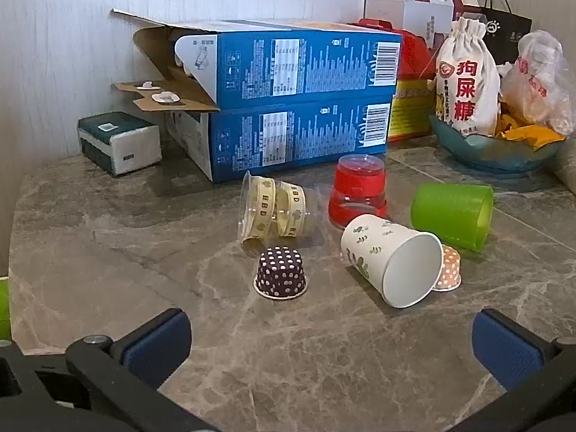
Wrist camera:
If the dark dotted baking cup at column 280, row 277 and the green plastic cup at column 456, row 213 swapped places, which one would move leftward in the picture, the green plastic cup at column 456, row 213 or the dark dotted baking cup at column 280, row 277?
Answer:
the green plastic cup
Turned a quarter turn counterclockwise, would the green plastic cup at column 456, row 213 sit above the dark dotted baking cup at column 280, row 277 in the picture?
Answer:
yes
